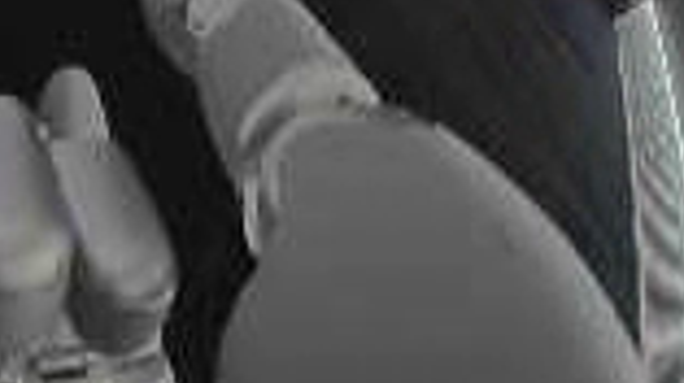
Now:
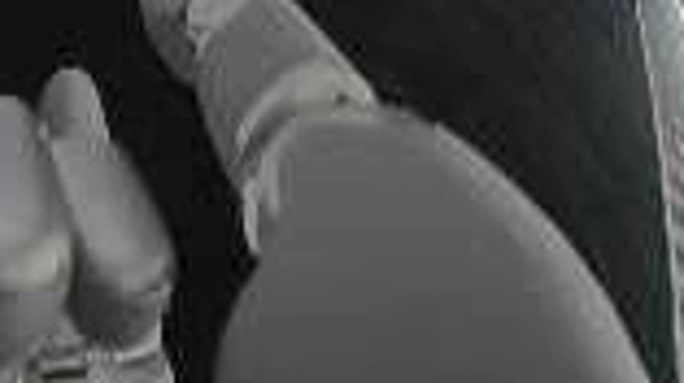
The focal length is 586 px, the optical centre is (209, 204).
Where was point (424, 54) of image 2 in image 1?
[398, 65]
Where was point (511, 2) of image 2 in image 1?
[490, 22]
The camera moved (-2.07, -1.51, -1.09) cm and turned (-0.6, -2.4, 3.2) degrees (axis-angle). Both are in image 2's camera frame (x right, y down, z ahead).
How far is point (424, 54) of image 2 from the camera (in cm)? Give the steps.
Same point in image 1: (398, 65)
Lens distortion: too large to triangulate
Depth by eye ≈ 111.9 cm
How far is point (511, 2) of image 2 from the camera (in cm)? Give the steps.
Same point in image 1: (490, 22)
Lens distortion: too large to triangulate
Depth by eye ≈ 141.0 cm
